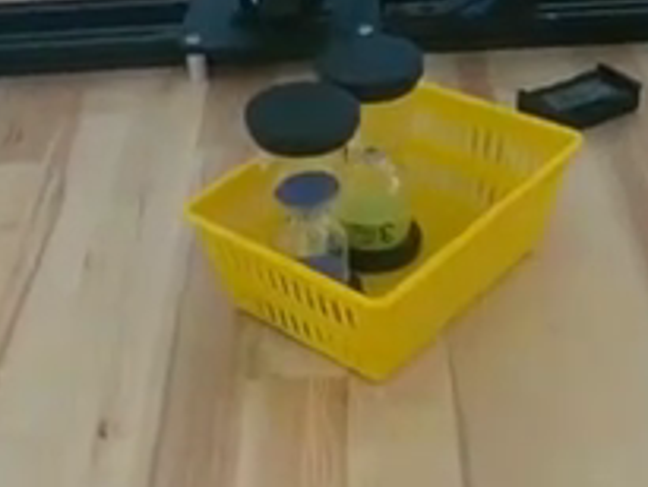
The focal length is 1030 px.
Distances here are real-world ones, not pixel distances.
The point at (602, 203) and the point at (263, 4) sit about 26.0 centimeters from each other.
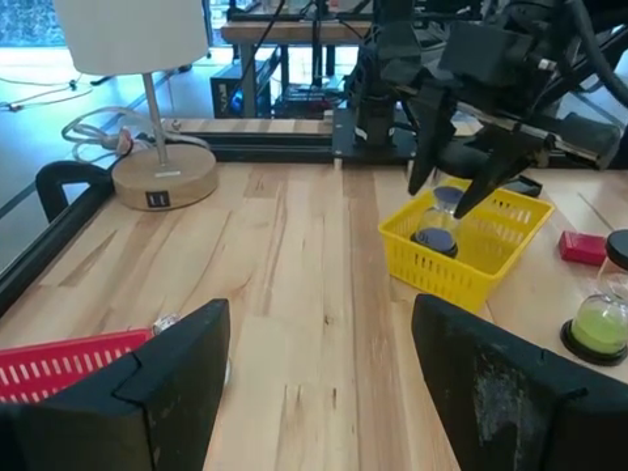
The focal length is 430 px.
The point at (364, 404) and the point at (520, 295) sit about 19.8 centimeters from each other.
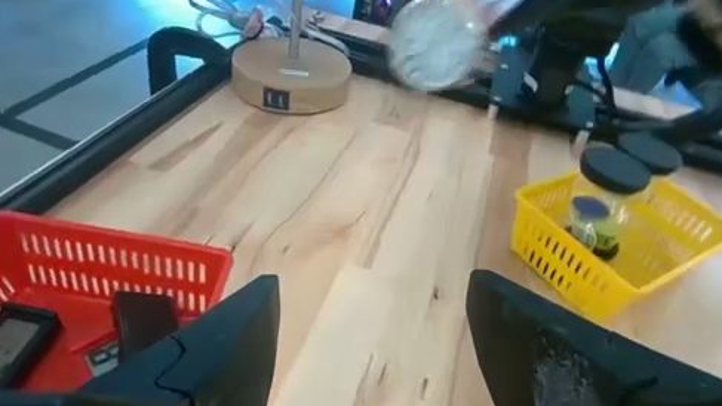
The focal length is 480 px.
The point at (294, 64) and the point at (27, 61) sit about 229.6 centimeters from each other.
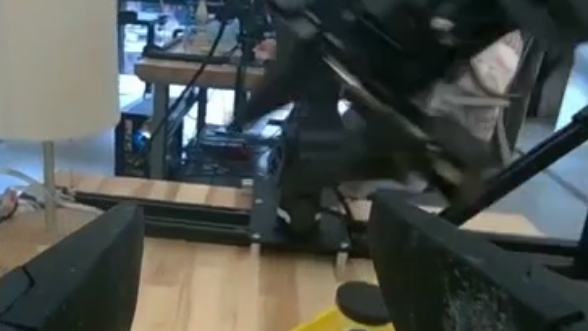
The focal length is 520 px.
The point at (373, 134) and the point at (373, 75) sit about 4.2 centimeters from each other.
